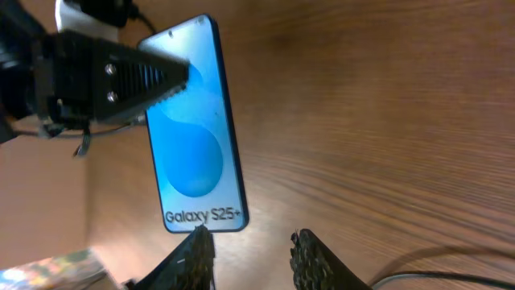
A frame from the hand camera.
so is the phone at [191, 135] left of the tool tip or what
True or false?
true
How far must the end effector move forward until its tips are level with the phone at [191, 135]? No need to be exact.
It's 11cm.
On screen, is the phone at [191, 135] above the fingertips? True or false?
True.
